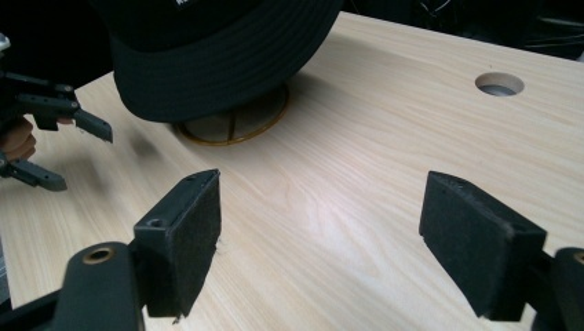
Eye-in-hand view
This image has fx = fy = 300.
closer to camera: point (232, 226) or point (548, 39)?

Point (232, 226) is the nearer one.

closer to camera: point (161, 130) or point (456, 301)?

Point (456, 301) is the nearer one.

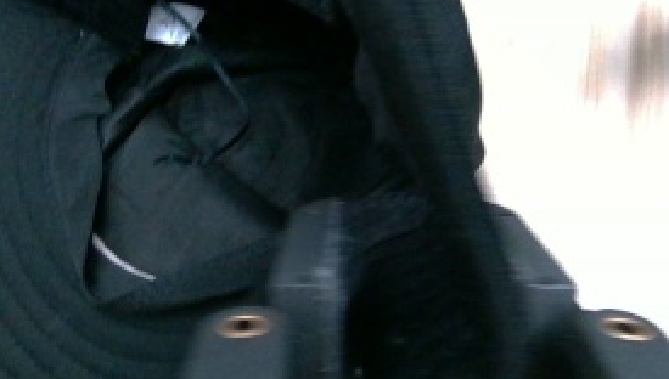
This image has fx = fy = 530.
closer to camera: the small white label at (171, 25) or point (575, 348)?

Point (575, 348) is the nearer one.

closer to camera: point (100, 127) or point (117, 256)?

Point (117, 256) is the nearer one.

